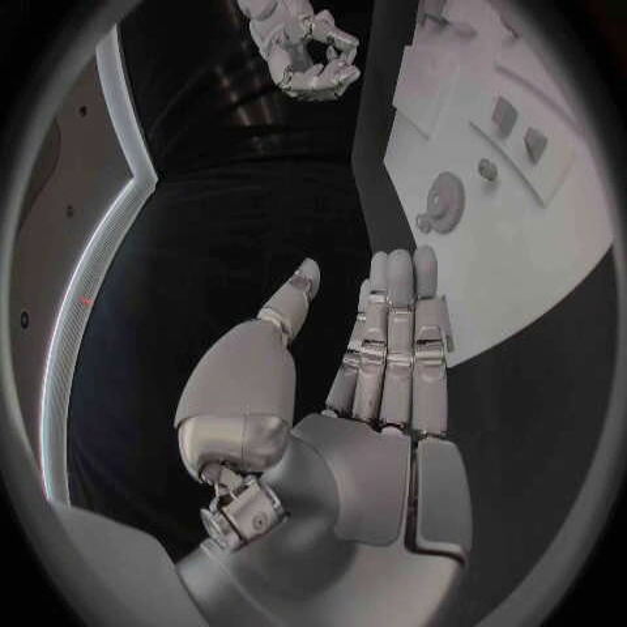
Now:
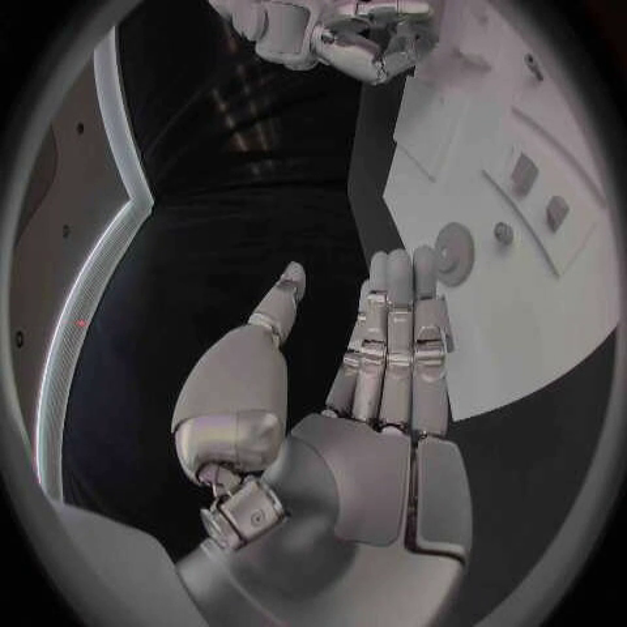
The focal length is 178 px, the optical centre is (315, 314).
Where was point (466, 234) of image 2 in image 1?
[457, 182]
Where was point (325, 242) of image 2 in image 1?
[329, 214]
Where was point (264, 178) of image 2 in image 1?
[267, 152]
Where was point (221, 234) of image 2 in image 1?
[224, 207]
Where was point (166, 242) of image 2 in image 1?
[170, 217]
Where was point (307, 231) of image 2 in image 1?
[310, 204]
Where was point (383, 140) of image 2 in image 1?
[384, 109]
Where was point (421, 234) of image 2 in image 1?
[417, 190]
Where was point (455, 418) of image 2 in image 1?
[450, 365]
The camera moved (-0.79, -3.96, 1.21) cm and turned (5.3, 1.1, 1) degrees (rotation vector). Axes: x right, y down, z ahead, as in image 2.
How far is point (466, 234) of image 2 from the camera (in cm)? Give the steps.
In image 1: (457, 182)
Lens distortion: too large to triangulate
Estimated depth ≈ 14.2 cm
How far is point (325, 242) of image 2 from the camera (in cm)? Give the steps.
In image 1: (329, 214)
Lens distortion: too large to triangulate
Estimated depth ≈ 102.3 cm
